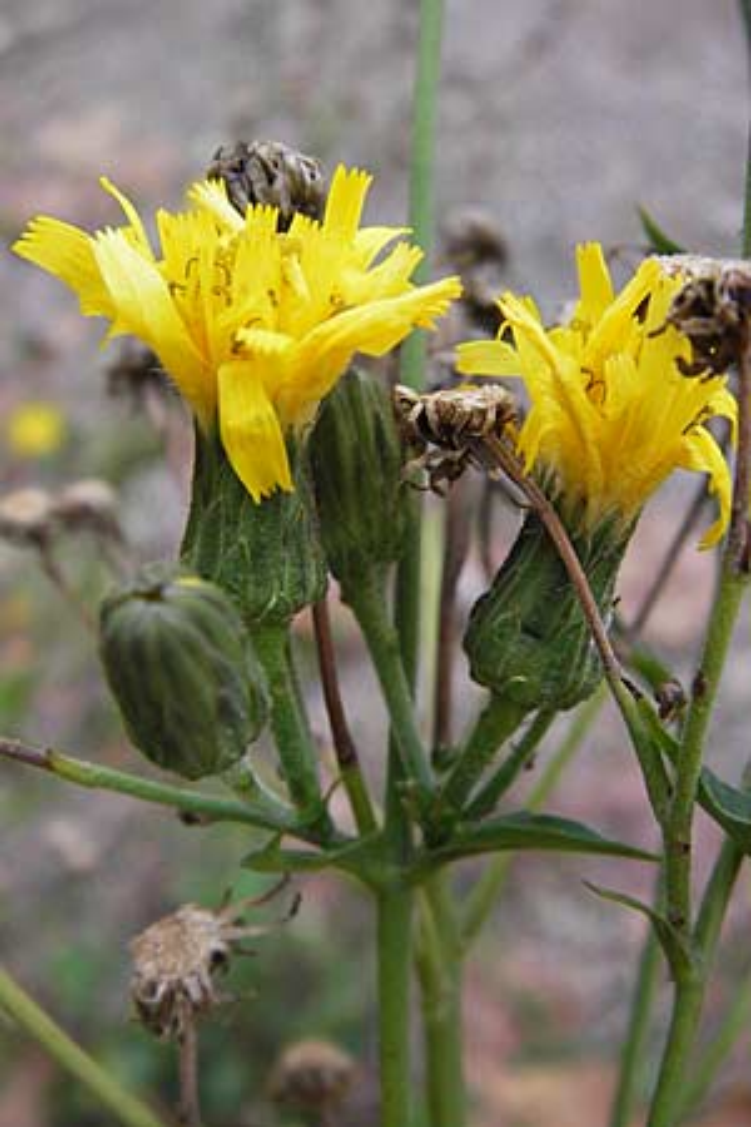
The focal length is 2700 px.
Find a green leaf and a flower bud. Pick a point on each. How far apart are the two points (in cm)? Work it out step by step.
Green leaf: pixel (531, 840), depth ≈ 15.2 cm
Flower bud: pixel (359, 477), depth ≈ 15.6 cm
Offset across the image ≈ 2.3 cm
Depth offset = 15.6 - 15.2 = 0.4 cm
Distance = √(offset across the image² + depth offset²) = √(2.3² + 0.4²) = 2.3 cm
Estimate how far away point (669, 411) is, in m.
0.14
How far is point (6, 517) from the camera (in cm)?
21.5
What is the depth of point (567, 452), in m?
0.15
